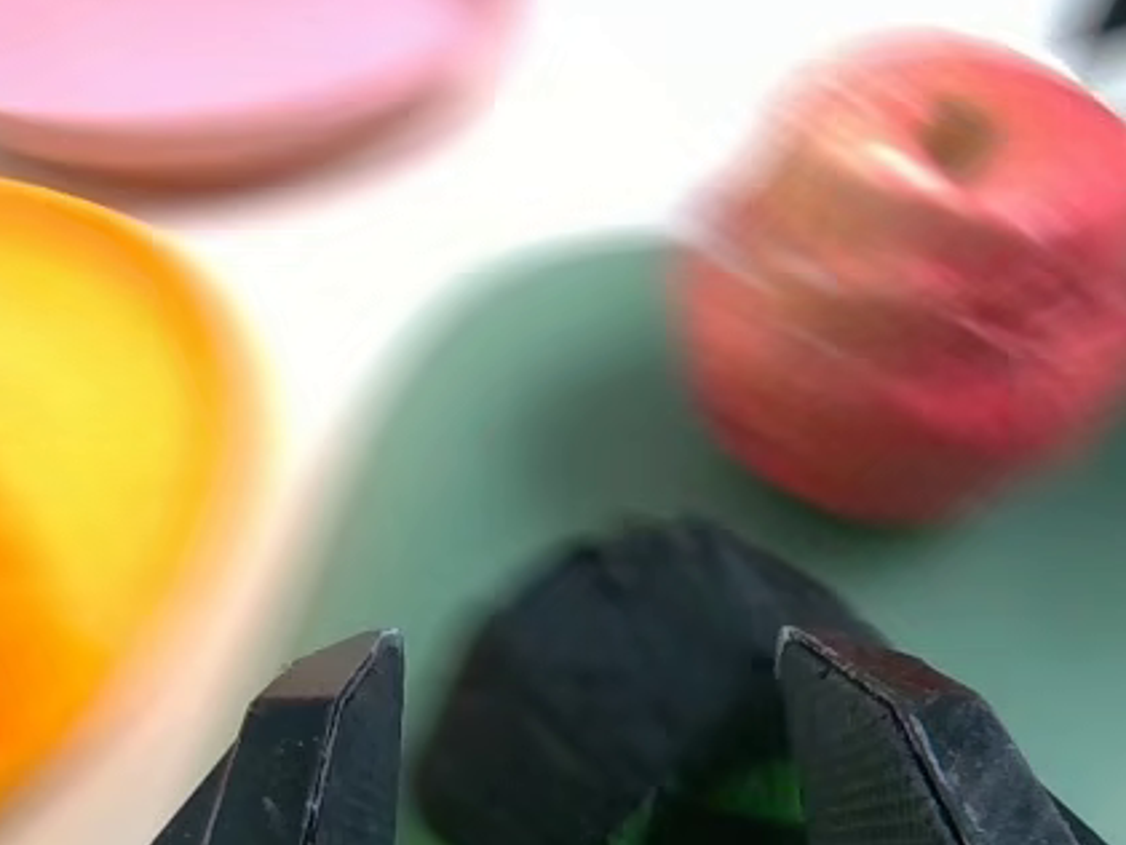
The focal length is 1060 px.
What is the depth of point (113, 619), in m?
0.186
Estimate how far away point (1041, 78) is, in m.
0.170
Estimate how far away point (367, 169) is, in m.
0.289
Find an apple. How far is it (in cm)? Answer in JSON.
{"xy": [913, 279], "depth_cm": 15.3}
